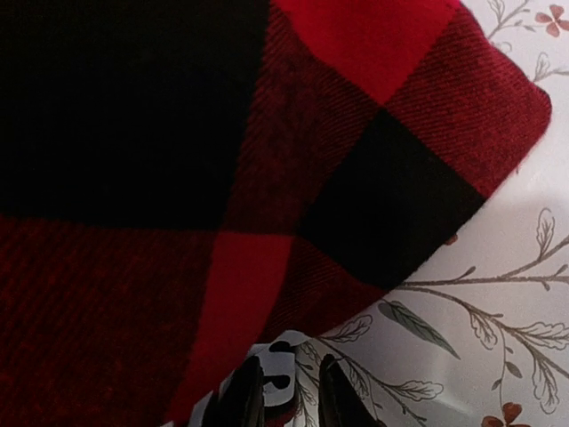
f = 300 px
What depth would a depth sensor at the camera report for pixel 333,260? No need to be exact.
Pixel 333,260 sits about 9cm away.

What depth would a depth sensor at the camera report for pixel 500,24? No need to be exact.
Pixel 500,24 sits about 6cm away.

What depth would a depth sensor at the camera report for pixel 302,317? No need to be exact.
Pixel 302,317 sits about 9cm away.

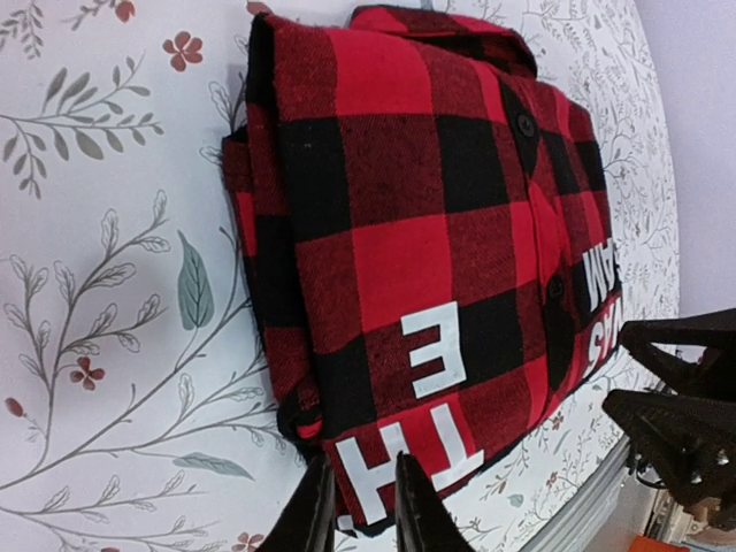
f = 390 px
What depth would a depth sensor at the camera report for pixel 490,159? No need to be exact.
Pixel 490,159 sits about 16cm away.

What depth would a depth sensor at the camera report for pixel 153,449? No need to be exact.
Pixel 153,449 sits about 12cm away.

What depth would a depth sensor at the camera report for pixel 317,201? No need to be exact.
Pixel 317,201 sits about 12cm away.

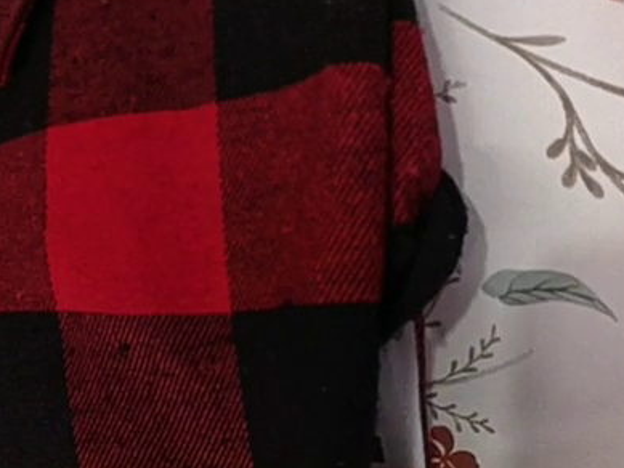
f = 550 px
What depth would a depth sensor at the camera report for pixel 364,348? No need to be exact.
Pixel 364,348 sits about 8cm away.

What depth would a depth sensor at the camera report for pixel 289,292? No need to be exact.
Pixel 289,292 sits about 8cm away.

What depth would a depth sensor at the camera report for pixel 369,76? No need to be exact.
Pixel 369,76 sits about 8cm away.

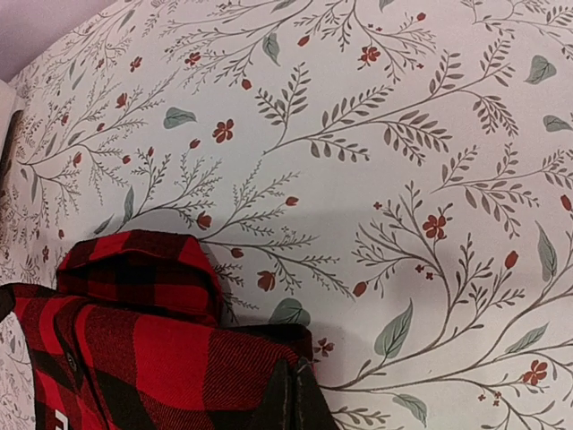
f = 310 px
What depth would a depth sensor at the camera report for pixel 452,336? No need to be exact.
Pixel 452,336 sits about 13cm away.

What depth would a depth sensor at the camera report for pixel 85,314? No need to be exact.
Pixel 85,314 sits about 13cm away.

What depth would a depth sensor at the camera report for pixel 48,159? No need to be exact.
Pixel 48,159 sits about 27cm away.

